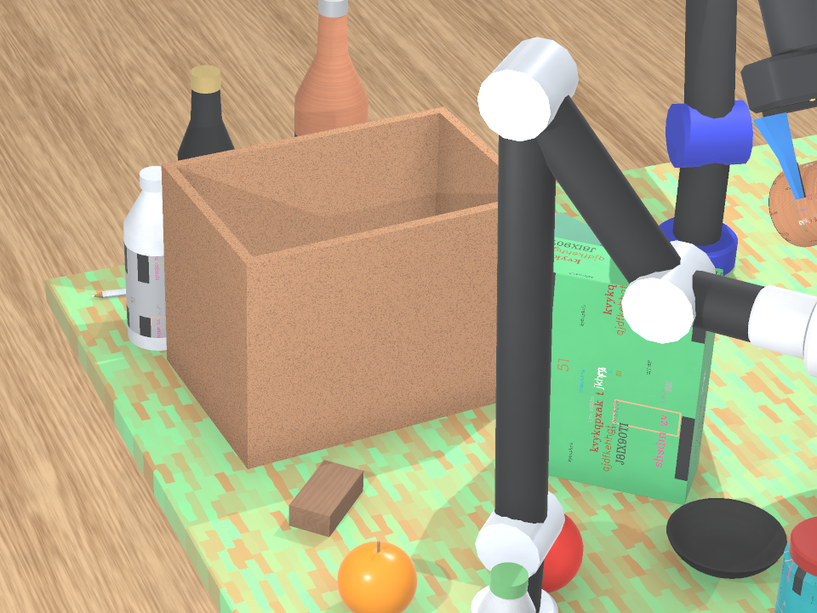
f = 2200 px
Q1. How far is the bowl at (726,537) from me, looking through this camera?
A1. approx. 1.96 m

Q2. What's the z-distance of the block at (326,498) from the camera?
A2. approx. 1.95 m

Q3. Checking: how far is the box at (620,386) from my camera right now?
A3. approx. 1.96 m

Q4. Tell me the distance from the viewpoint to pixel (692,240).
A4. approx. 2.33 m

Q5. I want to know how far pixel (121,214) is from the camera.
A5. approx. 4.26 m

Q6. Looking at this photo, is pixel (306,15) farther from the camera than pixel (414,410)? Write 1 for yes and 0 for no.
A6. 1

